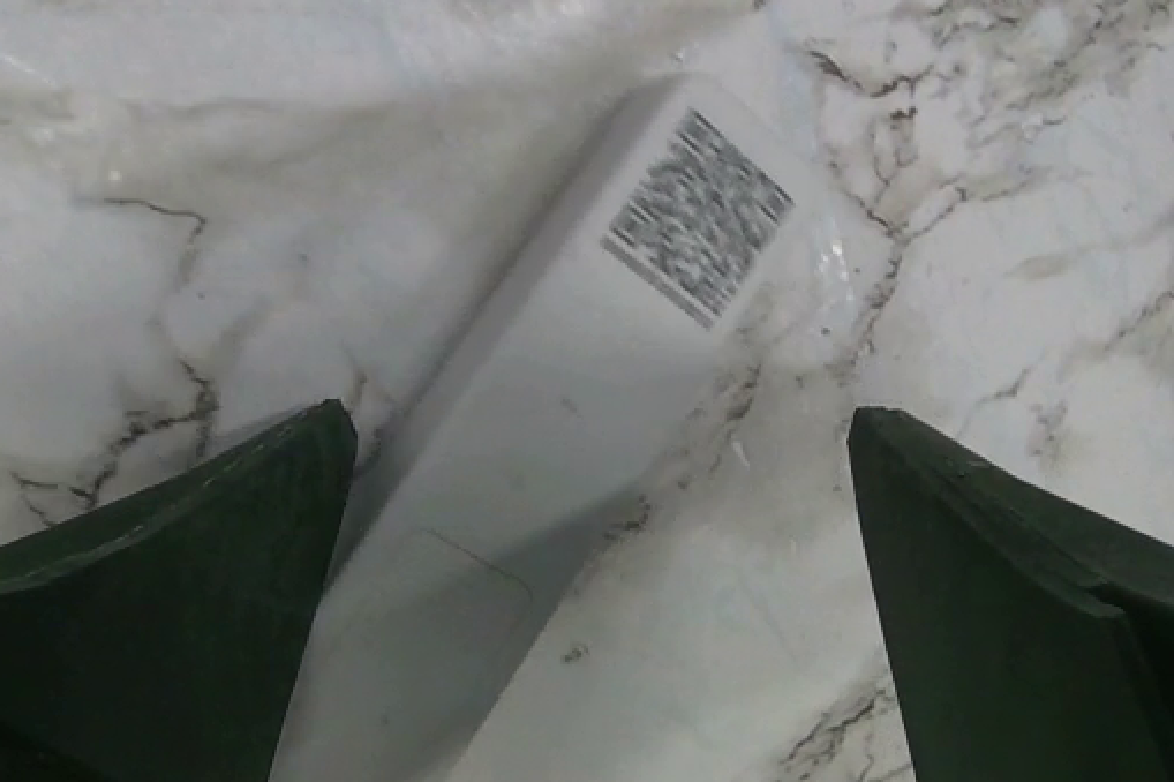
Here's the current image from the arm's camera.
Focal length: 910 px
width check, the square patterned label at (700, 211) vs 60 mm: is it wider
No.
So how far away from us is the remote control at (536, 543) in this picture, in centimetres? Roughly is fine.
Roughly 15 cm.
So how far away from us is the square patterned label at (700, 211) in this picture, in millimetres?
Roughly 153 mm.
